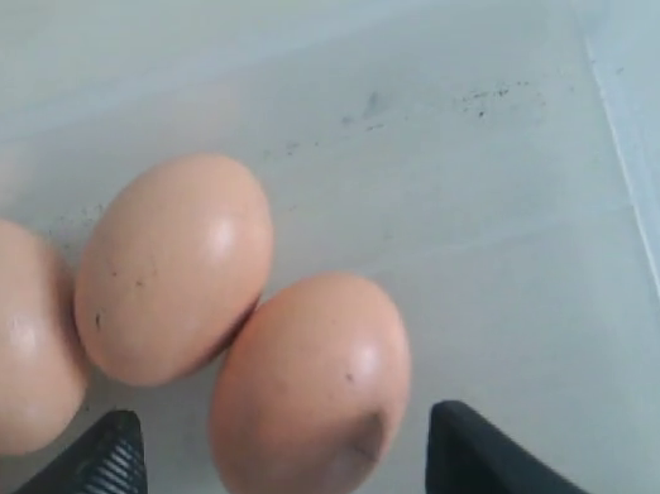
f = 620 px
> Forward gap along the approach axis between gripper tips and the brown egg near 178,253? Answer in centimetres.
2.1
> Is the gripper lined up with the brown egg near 178,253 to within 1.7 centimeters?
no
